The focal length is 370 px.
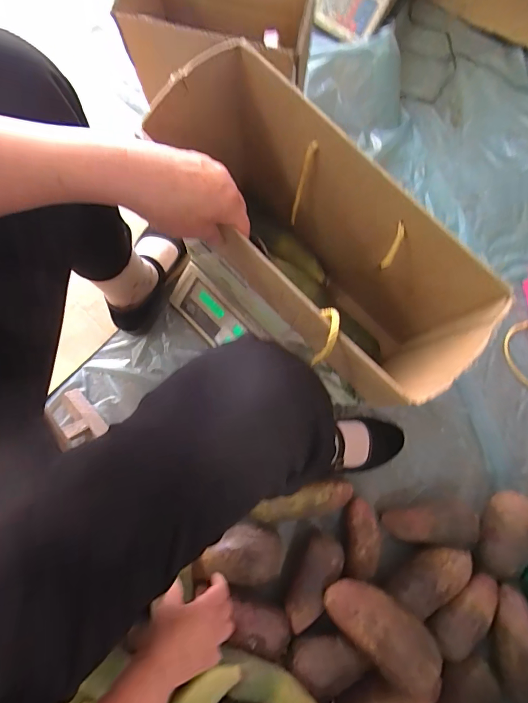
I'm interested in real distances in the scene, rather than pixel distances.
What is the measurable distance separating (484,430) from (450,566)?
23.2cm

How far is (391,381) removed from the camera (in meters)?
0.318

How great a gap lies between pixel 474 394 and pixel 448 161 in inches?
19.28

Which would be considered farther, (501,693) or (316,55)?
(316,55)

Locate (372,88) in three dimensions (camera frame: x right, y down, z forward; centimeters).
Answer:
(21.6, -52.4, 74.5)

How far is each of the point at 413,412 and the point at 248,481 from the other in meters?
0.514

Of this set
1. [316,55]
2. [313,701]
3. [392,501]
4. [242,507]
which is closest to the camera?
[242,507]

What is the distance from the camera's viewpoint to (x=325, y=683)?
21.08 inches

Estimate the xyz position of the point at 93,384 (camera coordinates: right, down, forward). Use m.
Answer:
(-0.309, 0.060, 0.677)

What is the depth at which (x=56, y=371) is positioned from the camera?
66.5 centimetres

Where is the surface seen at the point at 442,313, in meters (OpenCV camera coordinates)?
(0.211, -0.045, 0.442)

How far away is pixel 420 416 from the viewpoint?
0.693 meters

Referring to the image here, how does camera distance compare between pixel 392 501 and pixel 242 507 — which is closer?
pixel 242 507

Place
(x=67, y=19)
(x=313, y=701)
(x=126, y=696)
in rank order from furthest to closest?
(x=67, y=19) > (x=313, y=701) > (x=126, y=696)

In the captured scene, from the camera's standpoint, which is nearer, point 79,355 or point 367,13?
point 79,355

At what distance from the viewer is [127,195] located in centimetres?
27.0

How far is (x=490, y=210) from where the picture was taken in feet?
2.511

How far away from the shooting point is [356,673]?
558 mm

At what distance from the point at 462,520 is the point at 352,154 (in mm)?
580

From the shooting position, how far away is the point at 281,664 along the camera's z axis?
21.66 inches

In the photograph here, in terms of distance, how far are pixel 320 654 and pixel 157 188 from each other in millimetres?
651

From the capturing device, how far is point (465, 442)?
26.08 inches

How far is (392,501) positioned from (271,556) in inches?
9.70
